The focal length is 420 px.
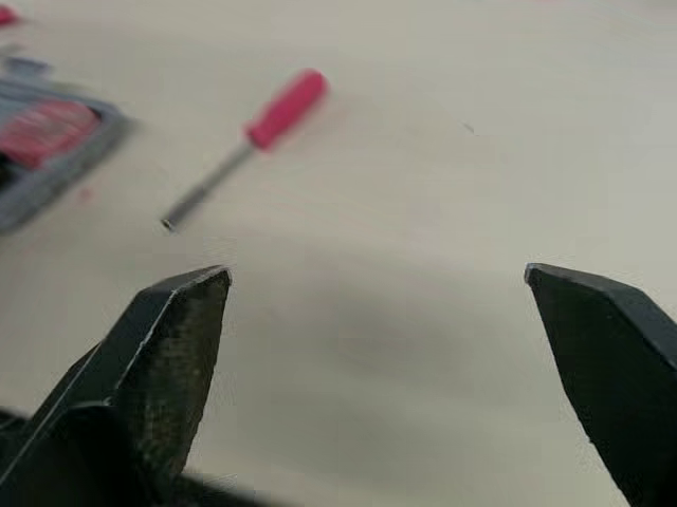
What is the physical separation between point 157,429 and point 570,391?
0.251 feet

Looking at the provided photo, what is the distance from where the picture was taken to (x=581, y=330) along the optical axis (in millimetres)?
79

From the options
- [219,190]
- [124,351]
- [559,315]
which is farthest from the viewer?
[219,190]

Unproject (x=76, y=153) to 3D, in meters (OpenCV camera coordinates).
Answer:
(-0.174, -0.068, 0.275)

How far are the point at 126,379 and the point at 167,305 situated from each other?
14 millimetres

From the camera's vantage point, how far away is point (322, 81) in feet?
1.061

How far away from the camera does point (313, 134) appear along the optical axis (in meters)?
0.307

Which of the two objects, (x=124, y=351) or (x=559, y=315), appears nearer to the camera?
(x=124, y=351)

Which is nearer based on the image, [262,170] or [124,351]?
[124,351]

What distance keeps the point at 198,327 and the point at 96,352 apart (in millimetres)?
21

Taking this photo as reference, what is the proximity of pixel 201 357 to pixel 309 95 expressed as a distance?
273 mm

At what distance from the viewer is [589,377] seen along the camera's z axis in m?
0.076

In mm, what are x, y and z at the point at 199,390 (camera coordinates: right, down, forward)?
(-26, 25, 78)

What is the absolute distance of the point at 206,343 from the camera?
84 mm

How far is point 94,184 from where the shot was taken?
0.274 meters

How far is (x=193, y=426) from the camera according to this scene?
74 millimetres

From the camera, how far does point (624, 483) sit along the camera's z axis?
2.66 inches

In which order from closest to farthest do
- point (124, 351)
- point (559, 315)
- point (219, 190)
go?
point (124, 351) < point (559, 315) < point (219, 190)

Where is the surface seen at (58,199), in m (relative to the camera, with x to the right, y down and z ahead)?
(-0.178, -0.037, 0.263)

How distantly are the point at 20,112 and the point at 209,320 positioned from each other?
33.9cm

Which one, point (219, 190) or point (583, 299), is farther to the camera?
point (219, 190)

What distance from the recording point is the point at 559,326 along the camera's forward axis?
0.087 meters

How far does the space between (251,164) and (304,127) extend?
56 mm
